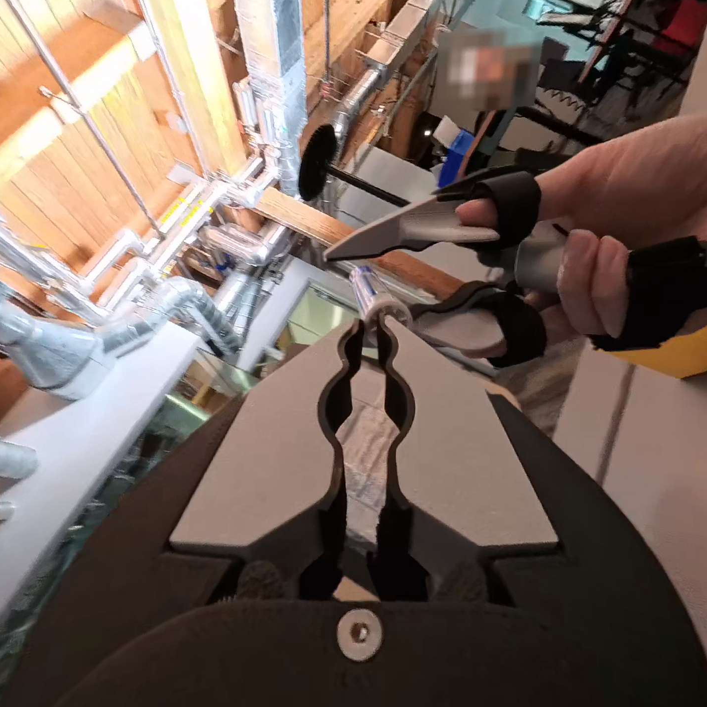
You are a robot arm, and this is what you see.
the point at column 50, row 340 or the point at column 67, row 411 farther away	The point at column 67, row 411.
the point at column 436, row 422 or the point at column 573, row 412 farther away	The point at column 573, row 412.
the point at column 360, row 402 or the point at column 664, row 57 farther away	The point at column 664, row 57.
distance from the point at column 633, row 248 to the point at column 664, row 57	439.0 centimetres.
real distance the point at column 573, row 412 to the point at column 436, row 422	68.8 centimetres.
